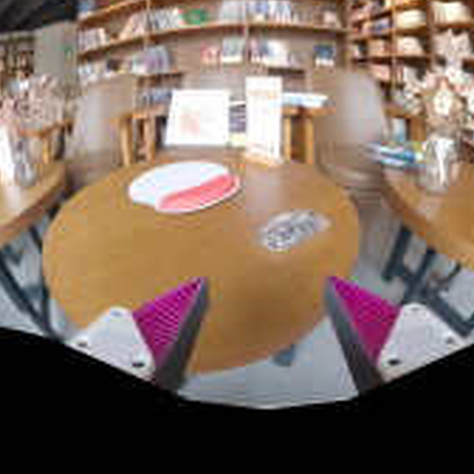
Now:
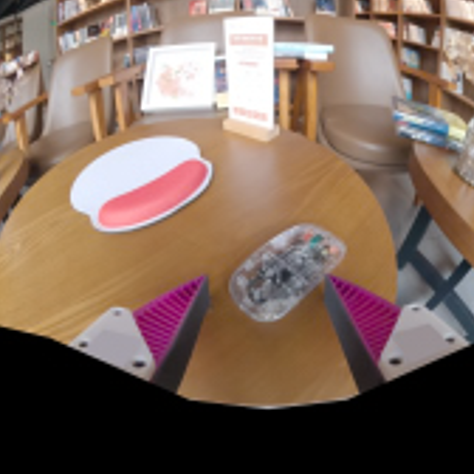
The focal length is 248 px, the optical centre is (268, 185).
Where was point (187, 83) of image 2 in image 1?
[205, 124]
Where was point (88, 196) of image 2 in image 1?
[147, 192]
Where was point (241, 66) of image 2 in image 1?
[258, 113]
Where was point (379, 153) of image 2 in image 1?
[364, 181]
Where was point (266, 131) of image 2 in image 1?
[275, 159]
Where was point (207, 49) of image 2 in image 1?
[222, 95]
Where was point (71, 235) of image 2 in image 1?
[136, 216]
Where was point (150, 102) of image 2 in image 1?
[173, 138]
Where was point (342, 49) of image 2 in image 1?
[336, 96]
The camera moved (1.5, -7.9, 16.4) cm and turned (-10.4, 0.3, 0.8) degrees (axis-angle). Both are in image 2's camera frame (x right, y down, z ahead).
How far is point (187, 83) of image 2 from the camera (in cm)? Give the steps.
Same point in image 1: (205, 124)
Lens distortion: too large to triangulate
Depth by eye ≈ 89.5 cm
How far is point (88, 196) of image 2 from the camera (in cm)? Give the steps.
Same point in image 1: (147, 192)
Lens distortion: too large to triangulate
Depth by eye ≈ 30.2 cm
